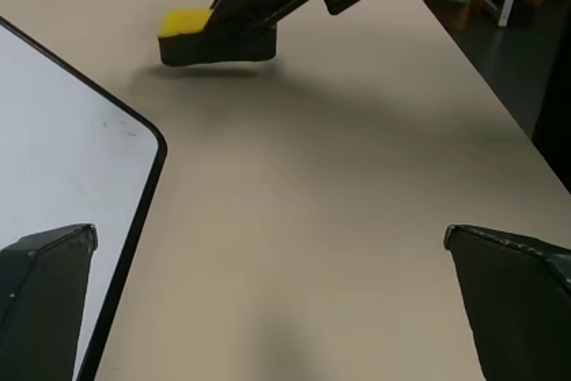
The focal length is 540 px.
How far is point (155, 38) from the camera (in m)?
0.366
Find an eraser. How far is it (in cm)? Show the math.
Pixel: (188, 21)
Endpoints: (161, 24), (207, 20)
Apparent size = √((207 − 161)² + (24 − 20)²) = 46 px
Actual size ≈ 2.8 cm
Depth = focal length × actual size ÷ apparent size = 540 × 2.8 ÷ 46 = 32.9 cm
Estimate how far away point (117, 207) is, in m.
0.189
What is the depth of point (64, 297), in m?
0.085
